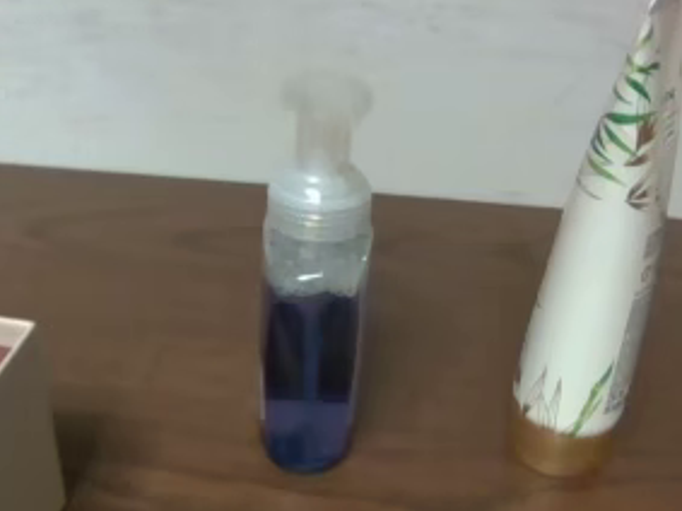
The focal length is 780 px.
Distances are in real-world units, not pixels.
The distance separating the spot at (114, 357) and the spot at (162, 32) is roughly 27.1 cm.
The camera sees the spot at (396, 167) at a depth of 61.3 cm.
The depth of the spot at (206, 124) is 60.6 cm.
Between the spot at (314, 148) and the spot at (114, 357), the object deeper in the scene is the spot at (114, 357).
Measured from the camera, the spot at (83, 295) is 46.6 cm away.
In camera coordinates, the spot at (145, 13) has a depth of 57.0 cm.
The spot at (162, 32) appears at a camera distance of 57.6 cm.
The spot at (145, 13) lies at a distance from the spot at (206, 124) of about 9.0 cm.
